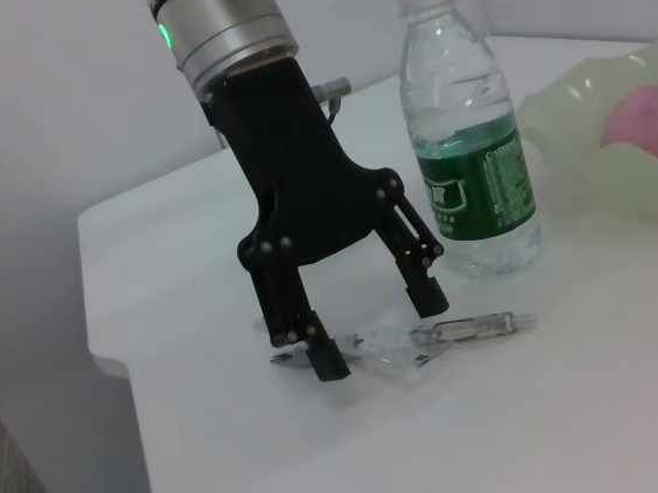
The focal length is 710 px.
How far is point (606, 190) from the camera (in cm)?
42.4
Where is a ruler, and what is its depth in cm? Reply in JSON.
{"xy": [383, 348], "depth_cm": 38.7}
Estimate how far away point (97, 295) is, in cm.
61.6
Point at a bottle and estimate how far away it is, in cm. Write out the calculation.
Location: (464, 152)
Endpoints: (408, 134), (513, 107)
Apparent span = √((513 - 408)² + (134 - 107)²) = 108 px
True span ≈ 5.9 cm
Distance from the camera = focal length · true span / apparent span = 710 · 5.9 / 108 = 38.8 cm
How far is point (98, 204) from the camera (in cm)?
88.5
